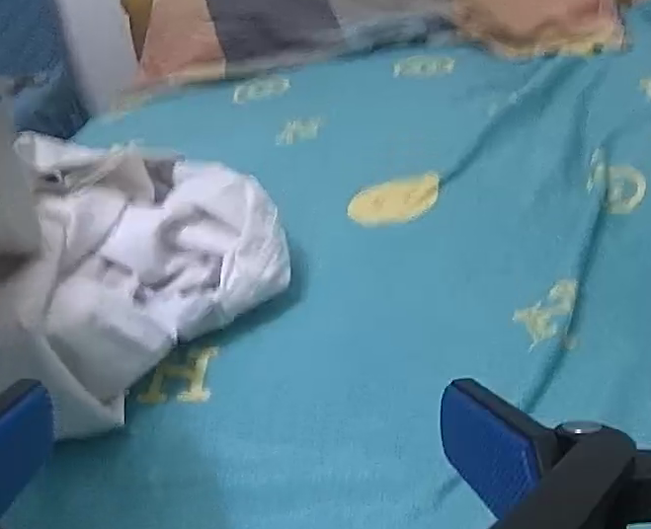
Camera distance of the crumpled white garment at 77,256? (in centimetres) Digits only.

38.3

Camera distance of the teal bed at 530,237? (in centimetres) Digits only.

46.0

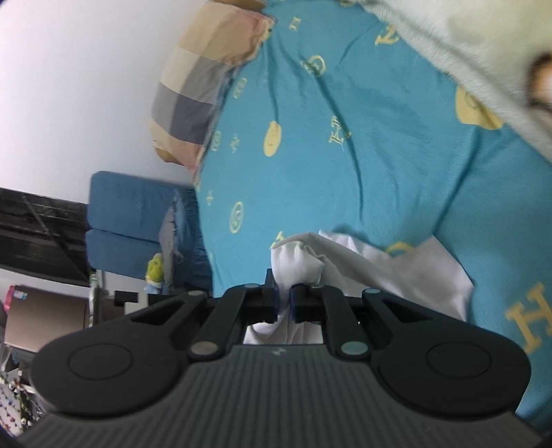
Camera distance of point 94,168? (in centimetres) Digits only.

110.8

Camera distance of point 334,117? (in centimetres) Digits only.

34.8

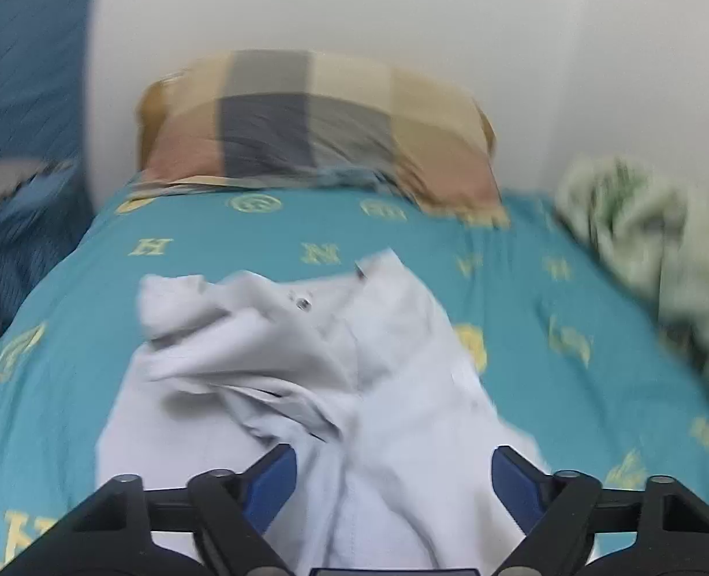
Camera distance of the bed at 611,305? (in centimetres) Digits only.

50.7

Camera distance of the plump checked pillow at 310,120? (in centimetres) Digits only.

74.6

